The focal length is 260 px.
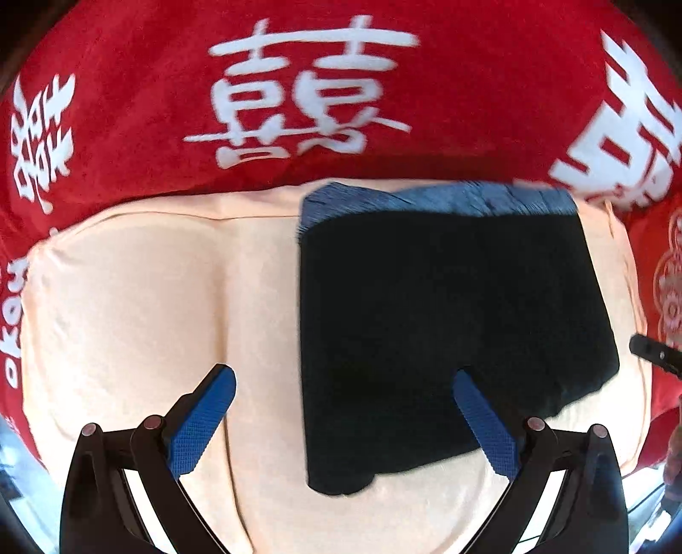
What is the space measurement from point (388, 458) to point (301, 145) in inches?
9.27

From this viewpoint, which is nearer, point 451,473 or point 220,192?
point 451,473

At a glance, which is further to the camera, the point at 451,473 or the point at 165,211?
the point at 165,211

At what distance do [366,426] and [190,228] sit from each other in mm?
260

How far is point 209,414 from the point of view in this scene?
0.266 feet

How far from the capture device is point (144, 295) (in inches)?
8.76

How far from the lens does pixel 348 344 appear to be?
0.148 meters

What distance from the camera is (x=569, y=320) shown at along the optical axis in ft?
0.469

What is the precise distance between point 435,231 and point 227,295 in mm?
201

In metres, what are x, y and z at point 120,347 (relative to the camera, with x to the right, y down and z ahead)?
(-0.240, 0.061, 0.202)

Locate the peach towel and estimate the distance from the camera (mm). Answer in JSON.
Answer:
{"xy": [128, 307], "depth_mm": 215}

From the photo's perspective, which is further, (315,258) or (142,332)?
(142,332)

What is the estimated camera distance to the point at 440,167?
0.227m

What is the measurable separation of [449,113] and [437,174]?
8.0 centimetres

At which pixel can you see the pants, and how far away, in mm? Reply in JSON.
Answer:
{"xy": [448, 332], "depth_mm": 150}

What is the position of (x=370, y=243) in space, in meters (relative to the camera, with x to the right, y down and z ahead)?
(0.017, -0.030, 0.162)

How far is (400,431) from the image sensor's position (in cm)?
12.8

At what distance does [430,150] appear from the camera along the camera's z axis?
0.203 m

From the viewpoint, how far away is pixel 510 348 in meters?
0.144
